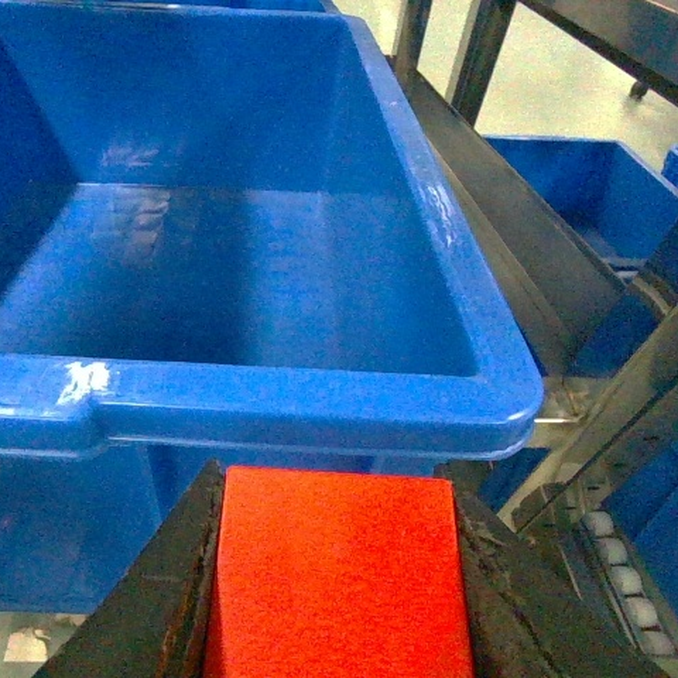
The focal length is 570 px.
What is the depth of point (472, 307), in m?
0.178
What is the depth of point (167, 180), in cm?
60.3
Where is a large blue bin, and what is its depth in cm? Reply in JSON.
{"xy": [197, 198], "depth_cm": 59.3}
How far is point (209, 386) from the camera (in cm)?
14.6
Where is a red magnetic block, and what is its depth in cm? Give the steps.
Pixel: (338, 582)
Endpoints: (216, 572), (461, 572)
Size in the image = 461 - 216 = 245 px
Actual size ≈ 3.3 cm
Depth = focal length * actual size / size in the image = 570 * 3.3 / 245 = 7.7 cm
